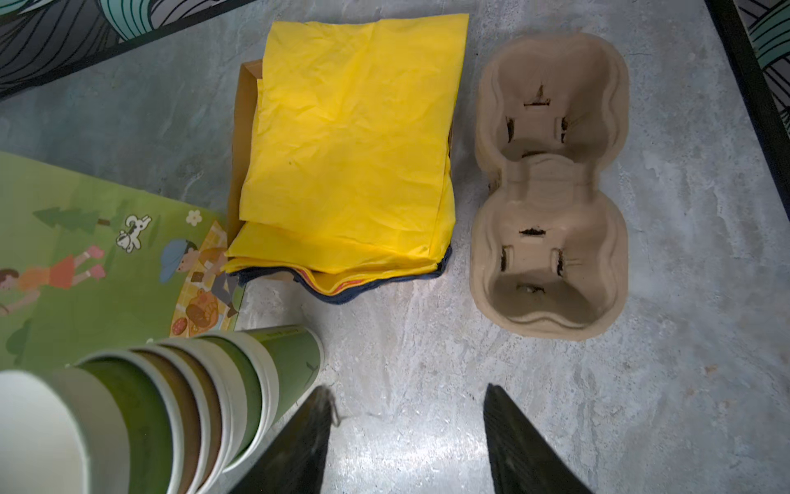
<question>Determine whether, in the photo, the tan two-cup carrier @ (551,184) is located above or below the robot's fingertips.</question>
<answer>In the photo, the tan two-cup carrier @ (551,184) is above the robot's fingertips.</answer>
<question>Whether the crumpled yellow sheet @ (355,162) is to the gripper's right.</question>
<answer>No</answer>
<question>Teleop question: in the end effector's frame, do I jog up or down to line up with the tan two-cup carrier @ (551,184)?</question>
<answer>In the end effector's frame, pointing straight at the tan two-cup carrier @ (551,184) requires the gripper to move up.</answer>
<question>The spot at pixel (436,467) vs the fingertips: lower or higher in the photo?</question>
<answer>The spot at pixel (436,467) is lower in the photo.</answer>
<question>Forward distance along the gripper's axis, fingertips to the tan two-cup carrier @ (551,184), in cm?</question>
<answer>The fingertips would come level with the tan two-cup carrier @ (551,184) after a forward move of 13.8 centimetres.</answer>
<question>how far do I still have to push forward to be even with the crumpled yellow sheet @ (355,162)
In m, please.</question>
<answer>Along the tool axis, the crumpled yellow sheet @ (355,162) sits beyond the tool tip by 0.206 metres.</answer>
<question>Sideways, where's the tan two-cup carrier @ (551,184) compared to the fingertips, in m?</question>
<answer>The left/right displacement of the tan two-cup carrier @ (551,184) relative to the tool tip is 0.108 metres right.</answer>
